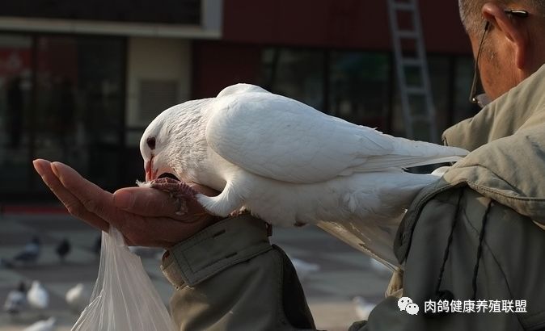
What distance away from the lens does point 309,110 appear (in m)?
2.44

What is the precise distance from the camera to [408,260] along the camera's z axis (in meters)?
1.58

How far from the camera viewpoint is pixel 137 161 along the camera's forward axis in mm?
14531

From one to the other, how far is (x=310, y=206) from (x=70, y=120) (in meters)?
12.4

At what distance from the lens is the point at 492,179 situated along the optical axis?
1.54 m

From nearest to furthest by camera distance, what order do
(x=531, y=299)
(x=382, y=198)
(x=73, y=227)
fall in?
(x=531, y=299) → (x=382, y=198) → (x=73, y=227)

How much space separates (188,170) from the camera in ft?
8.14

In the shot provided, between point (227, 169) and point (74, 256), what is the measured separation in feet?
27.4

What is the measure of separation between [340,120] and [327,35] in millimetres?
12260

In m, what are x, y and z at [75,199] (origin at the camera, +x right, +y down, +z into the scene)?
(-0.45, 0.08, 1.94)

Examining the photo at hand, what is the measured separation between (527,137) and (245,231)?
72 centimetres

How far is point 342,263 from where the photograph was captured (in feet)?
34.2

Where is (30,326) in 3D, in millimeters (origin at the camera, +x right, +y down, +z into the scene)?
(-2060, 1372, 7234)

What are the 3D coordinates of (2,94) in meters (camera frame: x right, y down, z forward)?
(-4.39, -1.15, 13.79)

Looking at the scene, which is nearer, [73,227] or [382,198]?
[382,198]

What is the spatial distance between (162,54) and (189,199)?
40.6 feet

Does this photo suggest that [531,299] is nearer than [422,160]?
Yes

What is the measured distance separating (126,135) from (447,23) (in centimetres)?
603

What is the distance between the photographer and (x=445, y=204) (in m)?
1.60

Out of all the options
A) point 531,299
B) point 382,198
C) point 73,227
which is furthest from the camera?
point 73,227

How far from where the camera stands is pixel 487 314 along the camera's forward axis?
4.88ft

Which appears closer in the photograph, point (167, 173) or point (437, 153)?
point (437, 153)

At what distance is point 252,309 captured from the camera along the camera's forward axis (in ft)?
5.92
